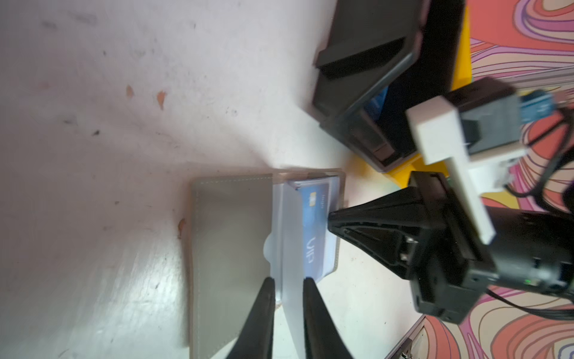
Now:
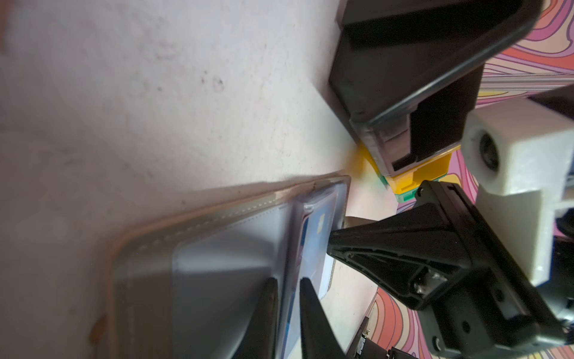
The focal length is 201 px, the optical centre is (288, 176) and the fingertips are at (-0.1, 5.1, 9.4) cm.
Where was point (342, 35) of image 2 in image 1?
[320, 72]
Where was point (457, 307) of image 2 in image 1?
[431, 267]
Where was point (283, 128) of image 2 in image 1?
[277, 134]
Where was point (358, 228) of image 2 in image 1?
[350, 208]
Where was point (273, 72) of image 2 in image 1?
[267, 103]
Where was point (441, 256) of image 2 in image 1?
[408, 221]
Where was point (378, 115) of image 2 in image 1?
[339, 116]
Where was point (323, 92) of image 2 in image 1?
[308, 111]
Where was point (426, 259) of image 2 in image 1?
[398, 224]
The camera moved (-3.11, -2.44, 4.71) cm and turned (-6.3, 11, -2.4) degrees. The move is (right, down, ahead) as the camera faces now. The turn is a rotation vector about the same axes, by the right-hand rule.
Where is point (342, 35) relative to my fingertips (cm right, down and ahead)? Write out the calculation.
Same point in image 1: (320, 72)
Lens distortion: small
With the camera's turn undone = (320, 72) rotated by (6.3, -11, 2.4) degrees = (287, 45)
Parallax in x = 287 - 342 = -55 px
Pixels from centre = 287 - 288 = -1 px
Depth = (focal length * move right - pixels from centre * move ahead) / parallax = (201 * (-3.11) - (-1) * 4.71) / (-55) = (-625.11 - (-4.71)) / (-55) = -620.4 / (-55) = 11.3 cm
Right of the camera ~ 3.1 cm
Down from the camera ~ -7.5 cm
Offset = (right, down, depth) - fingertips = (3.1, -7.5, 11.3) - (-0.1, 5.1, 9.4) = (3.2, -12.6, 1.9) cm
Between the fingers? no
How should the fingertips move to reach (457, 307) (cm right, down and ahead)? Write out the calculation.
Same point in image 1: (431, 267)
Lens distortion: small
With the camera's turn undone = (431, 267) rotated by (6.3, -11, 2.4) degrees = (372, 238)
Parallax in x = 372 - 457 = -85 px
Pixels from centre = 372 - 288 = 84 px
Depth = (focal length * move right - pixels from centre * move ahead) / parallax = (201 * (-3.11) - 84 * 4.71) / (-85) = (-625.11 - 395.64) / (-85) = -1020.75 / (-85) = 12.0 cm
Right of the camera ~ 10.1 cm
Down from the camera ~ 7.4 cm
Offset = (right, down, depth) - fingertips = (10.1, 7.4, 12.0) - (-0.1, 5.1, 9.4) = (10.2, 2.3, 2.6) cm
Between the fingers? no
